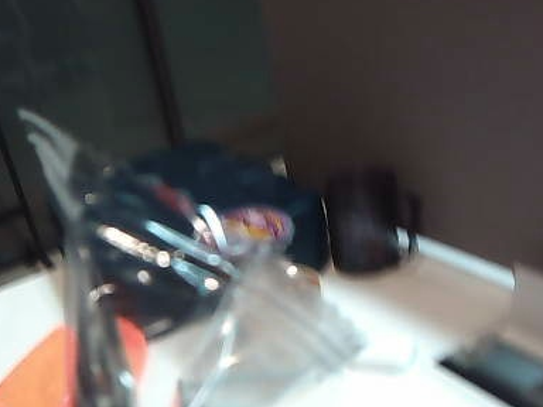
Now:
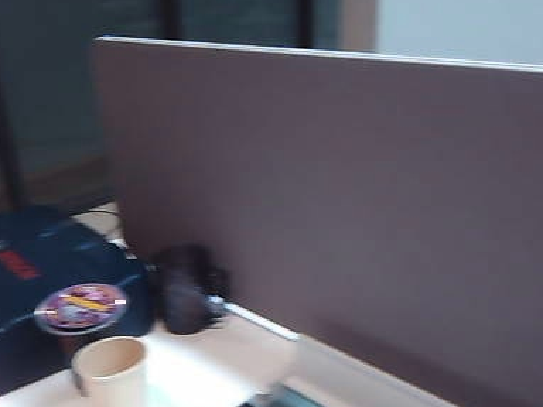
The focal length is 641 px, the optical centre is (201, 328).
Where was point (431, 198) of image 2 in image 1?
out of view
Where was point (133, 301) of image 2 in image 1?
[302, 231]
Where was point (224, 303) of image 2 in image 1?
[412, 237]
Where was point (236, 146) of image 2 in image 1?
[442, 30]
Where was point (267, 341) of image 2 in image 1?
[471, 284]
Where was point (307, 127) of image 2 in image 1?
out of view
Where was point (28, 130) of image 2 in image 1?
[193, 93]
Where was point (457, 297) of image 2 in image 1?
out of view
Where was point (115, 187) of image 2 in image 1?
[284, 113]
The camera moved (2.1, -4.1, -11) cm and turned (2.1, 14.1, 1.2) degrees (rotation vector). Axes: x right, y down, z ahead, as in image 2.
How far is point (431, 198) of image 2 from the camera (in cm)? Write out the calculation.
In image 1: out of view, so can't triangulate
Estimated depth ≈ 56.4 cm
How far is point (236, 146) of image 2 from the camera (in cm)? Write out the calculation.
In image 1: (442, 30)
Lens distortion: small
Corrected for the turn = (442, 30) rotated by (-2.1, -14.1, -1.2) degrees = (266, 71)
Parallax in y = 71 - 146 = -75 px
Pixels from centre = 71 - 328 = -257 px
Depth = (focal length · move down - pixels from centre · move ahead) / parallax = (641 · (-4.1) - (-257) · (-11)) / (-75) = (-2628.1 - 2827) / (-75) = -5455.1 / (-75) = 72.7 cm
